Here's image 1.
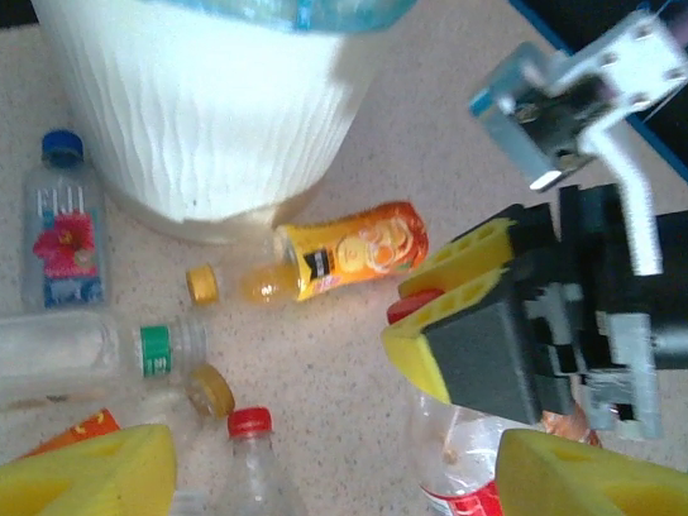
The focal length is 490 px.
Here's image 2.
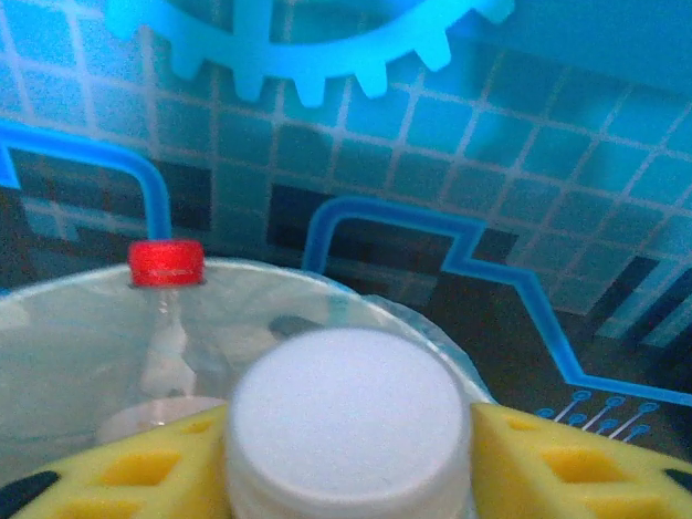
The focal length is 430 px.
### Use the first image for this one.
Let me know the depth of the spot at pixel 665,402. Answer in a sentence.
The spot at pixel 665,402 lies at roughly 47.9 cm from the camera.

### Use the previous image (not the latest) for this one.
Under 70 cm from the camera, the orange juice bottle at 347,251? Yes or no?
Yes.

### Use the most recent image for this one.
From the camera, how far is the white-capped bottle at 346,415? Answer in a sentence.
The distance from the camera to the white-capped bottle at 346,415 is 7.0 cm.

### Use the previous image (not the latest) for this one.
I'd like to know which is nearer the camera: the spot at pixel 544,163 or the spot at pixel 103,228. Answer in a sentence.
Weighing the spot at pixel 544,163 against the spot at pixel 103,228 for camera distance, the nearer is the spot at pixel 544,163.

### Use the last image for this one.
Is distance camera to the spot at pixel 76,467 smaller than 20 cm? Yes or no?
Yes.

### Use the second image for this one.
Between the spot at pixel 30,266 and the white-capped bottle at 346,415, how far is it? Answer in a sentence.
The distance from the white-capped bottle at 346,415 to the spot at pixel 30,266 is 37.6 cm.

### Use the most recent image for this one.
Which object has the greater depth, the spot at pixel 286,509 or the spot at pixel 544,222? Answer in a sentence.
Measured from the camera, the farther of the spot at pixel 286,509 and the spot at pixel 544,222 is the spot at pixel 544,222.

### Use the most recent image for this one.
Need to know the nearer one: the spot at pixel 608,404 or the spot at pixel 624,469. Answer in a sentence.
Looking at the spot at pixel 608,404 and the spot at pixel 624,469, what sits nearer the lens is the spot at pixel 624,469.

